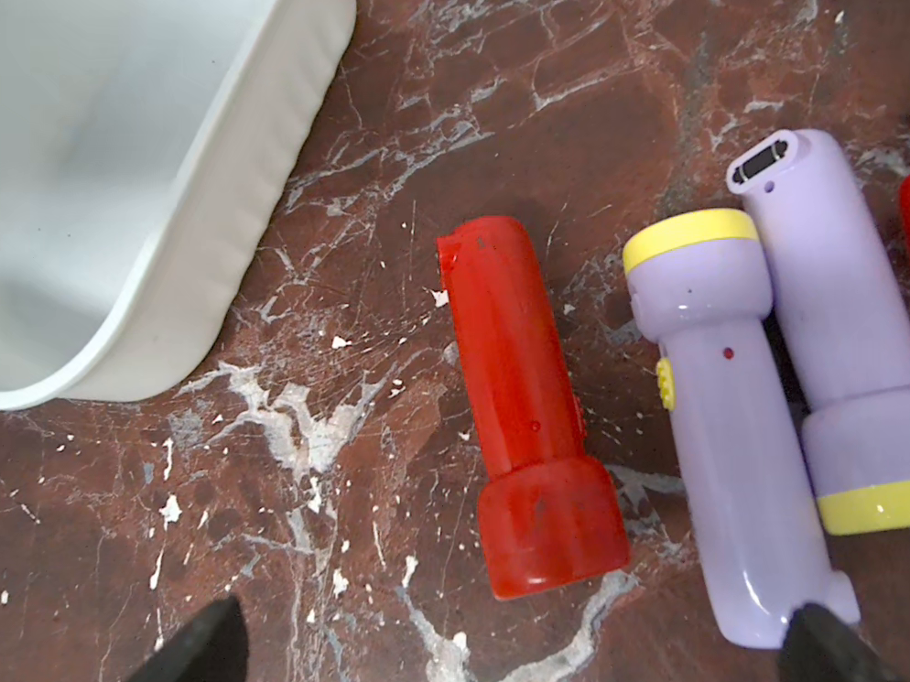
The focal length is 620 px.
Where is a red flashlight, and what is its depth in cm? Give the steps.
Pixel: (549, 507)
Edge pixels: (473, 221), (564, 584)
Apparent span = sqrt((564 - 473)**2 + (584 - 221)**2) = 374 px
Physical span ~ 11.8 cm
Distance from the camera = focal length * physical span / apparent span = 620 * 11.8 / 374 = 19.6 cm
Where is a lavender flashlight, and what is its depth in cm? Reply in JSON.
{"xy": [897, 465], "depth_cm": 16.8}
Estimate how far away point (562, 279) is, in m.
0.252
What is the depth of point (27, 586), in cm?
26.4
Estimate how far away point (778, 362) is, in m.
0.223
